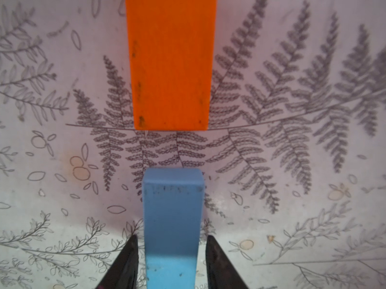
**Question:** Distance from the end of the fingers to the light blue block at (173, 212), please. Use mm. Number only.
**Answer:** 32

